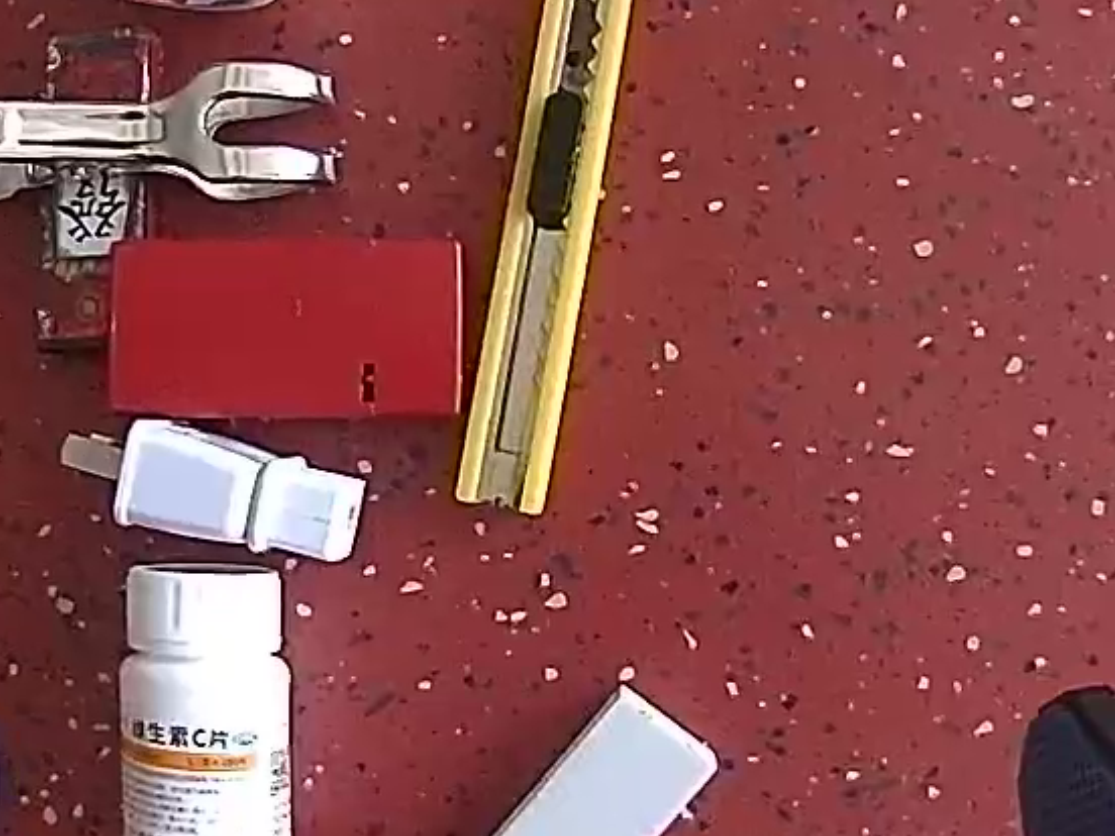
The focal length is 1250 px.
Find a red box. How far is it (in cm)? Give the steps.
Pixel: (213, 326)
Endpoints: (112, 330), (463, 330)
Size in pixels = 463 − 112 = 351 px
Physical size ≈ 6.8 cm
Depth = focal length × physical size / size in pixels = 1250 × 6.8 / 351 = 24.2 cm
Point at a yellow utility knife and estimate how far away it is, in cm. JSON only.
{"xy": [572, 87], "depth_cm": 23.8}
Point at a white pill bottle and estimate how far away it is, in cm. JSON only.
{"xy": [203, 681], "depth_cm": 21.4}
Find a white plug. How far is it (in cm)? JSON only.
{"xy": [190, 481], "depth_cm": 21.6}
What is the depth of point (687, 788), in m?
0.220
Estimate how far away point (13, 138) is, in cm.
22.0
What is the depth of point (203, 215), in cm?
25.2
